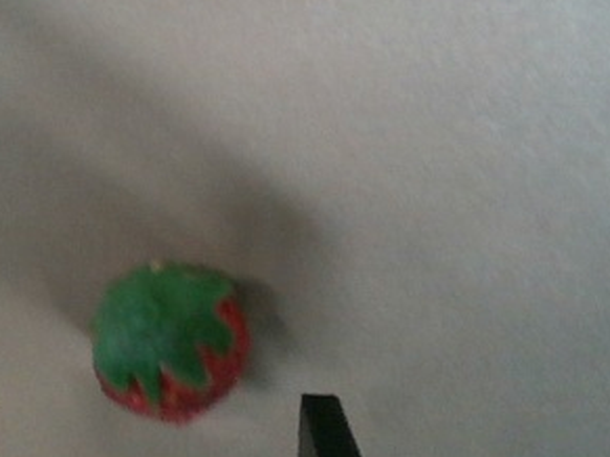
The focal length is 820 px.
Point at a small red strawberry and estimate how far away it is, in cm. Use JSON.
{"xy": [170, 328], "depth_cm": 16.0}
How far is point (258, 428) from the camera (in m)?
0.176
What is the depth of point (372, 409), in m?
0.172
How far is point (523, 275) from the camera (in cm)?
16.0
